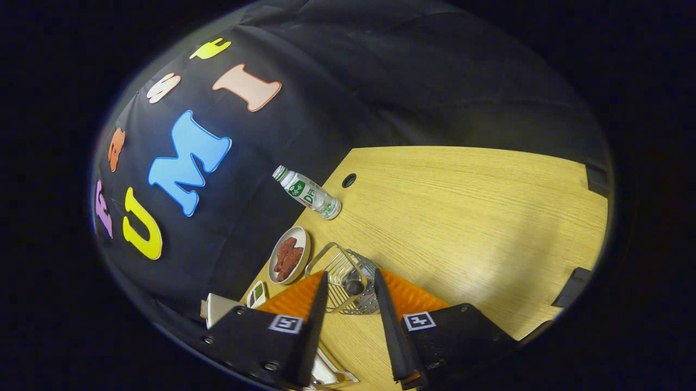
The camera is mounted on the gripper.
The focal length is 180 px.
In the depth comparison of pixel <406, 135> and the oval plate located at <290, 255>, the closer one is the oval plate located at <290, 255>.
The scene depth at the wooden counter located at <462, 217> is 22 cm.
Checking the small white bottle located at <307, 193> against the square black-and-white marker located at <419, 320>, the one with less depth is the square black-and-white marker.
In terms of distance to the camera, between pixel <255, 249> and the small dish located at <256, 294> the larger belongs to pixel <255, 249>.
As the crow flies, the wooden counter located at <462, 217> to the small dish located at <256, 294> is 63 cm.
Going straight from pixel <473, 241> to the oval plate located at <290, 255> covers 44 cm.
The range offset of pixel <225, 299> beyond pixel <473, 241> is 26 cm.
Pixel <339, 223> has a depth from the camera of 43 cm.
